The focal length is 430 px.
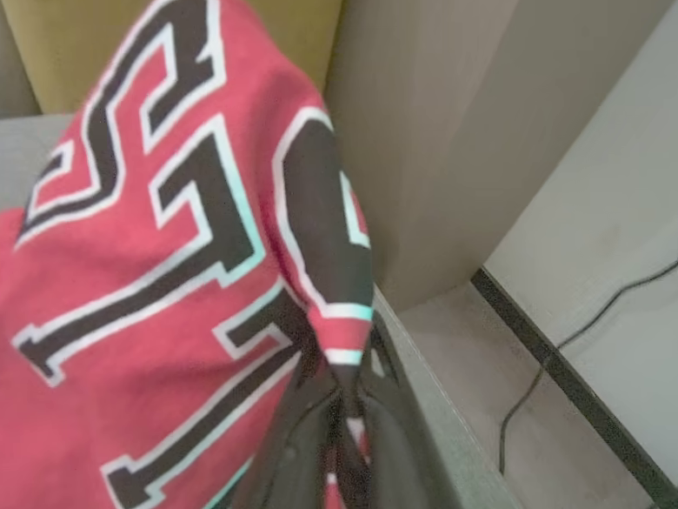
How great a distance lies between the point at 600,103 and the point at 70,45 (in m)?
0.63

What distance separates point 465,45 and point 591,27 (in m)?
0.15

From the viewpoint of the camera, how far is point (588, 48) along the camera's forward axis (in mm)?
466

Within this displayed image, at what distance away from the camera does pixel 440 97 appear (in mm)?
432

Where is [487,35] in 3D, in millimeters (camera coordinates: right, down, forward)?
(125, -184, 373)

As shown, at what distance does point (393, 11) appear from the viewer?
0.44 metres

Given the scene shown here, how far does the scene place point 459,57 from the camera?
1.314 ft

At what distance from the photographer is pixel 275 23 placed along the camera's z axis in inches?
17.31

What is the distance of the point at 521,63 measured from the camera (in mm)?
409

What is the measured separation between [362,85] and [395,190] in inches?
4.97

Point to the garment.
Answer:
[135, 290]

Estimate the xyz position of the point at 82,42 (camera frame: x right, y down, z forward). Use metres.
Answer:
(-0.214, -0.177, 0.370)

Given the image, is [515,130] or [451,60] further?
[515,130]

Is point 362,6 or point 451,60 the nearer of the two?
point 451,60

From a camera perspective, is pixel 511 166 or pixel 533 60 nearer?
pixel 533 60

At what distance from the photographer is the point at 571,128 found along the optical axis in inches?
23.70

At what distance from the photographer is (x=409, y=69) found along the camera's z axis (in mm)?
451

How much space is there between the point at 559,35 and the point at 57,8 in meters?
0.43
